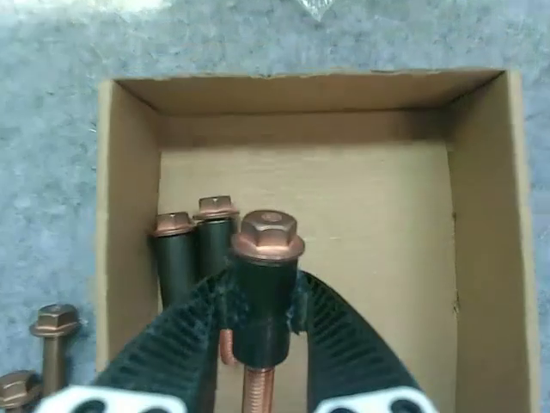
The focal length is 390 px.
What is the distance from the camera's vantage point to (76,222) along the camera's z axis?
18.7 centimetres

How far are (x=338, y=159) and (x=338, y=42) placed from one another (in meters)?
0.060

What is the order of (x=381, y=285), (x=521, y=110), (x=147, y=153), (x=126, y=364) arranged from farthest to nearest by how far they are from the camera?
1. (x=381, y=285)
2. (x=147, y=153)
3. (x=521, y=110)
4. (x=126, y=364)

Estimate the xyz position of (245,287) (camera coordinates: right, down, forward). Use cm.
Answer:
(-1.1, 2.3, 11.1)

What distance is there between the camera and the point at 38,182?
0.616 feet

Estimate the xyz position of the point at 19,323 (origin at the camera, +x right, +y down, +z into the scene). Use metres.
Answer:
(-0.126, 0.055, 0.184)

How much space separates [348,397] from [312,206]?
11.8cm

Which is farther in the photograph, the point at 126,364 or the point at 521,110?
the point at 521,110

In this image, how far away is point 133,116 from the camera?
0.503 ft

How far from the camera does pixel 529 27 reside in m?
0.200

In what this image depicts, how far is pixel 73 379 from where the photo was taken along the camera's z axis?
0.183 meters

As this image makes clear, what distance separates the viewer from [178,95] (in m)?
0.158

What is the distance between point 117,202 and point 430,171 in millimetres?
142

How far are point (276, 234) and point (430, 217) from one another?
0.109m

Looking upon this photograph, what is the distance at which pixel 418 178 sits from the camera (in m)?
0.190

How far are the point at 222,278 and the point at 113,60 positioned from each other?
5.43 inches

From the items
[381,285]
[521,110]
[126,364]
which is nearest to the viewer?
[126,364]

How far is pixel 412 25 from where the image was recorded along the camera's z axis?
198mm

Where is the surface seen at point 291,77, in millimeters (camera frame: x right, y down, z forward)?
(2, -48, 143)

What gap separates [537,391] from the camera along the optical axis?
0.137 metres

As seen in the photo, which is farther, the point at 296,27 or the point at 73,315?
the point at 296,27

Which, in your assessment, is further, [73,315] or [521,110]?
[73,315]
